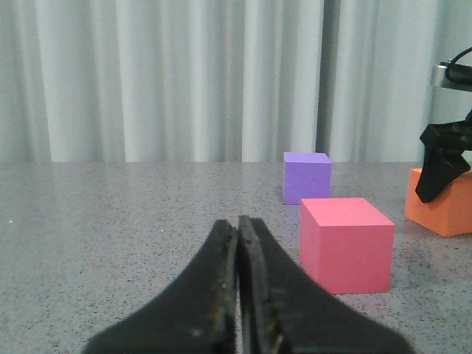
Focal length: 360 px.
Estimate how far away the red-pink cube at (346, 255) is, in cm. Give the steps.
Real size ≈ 8.1 cm
Edges: (346, 198), (346, 293)
Apparent size = 293 − 198 = 95 px
Depth = focal length × real size / apparent size = 360 × 8.1 / 95 = 30.7 cm
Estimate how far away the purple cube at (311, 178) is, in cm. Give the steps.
Real size ≈ 6.1 cm
Edges: (284, 177), (330, 179)
Apparent size = √((330 − 284)² + (179 − 177)²) = 46 px
Depth = focal length × real size / apparent size = 360 × 6.1 / 46 = 47.7 cm
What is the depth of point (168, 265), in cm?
33.9
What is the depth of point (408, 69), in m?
0.684
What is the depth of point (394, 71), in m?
0.693
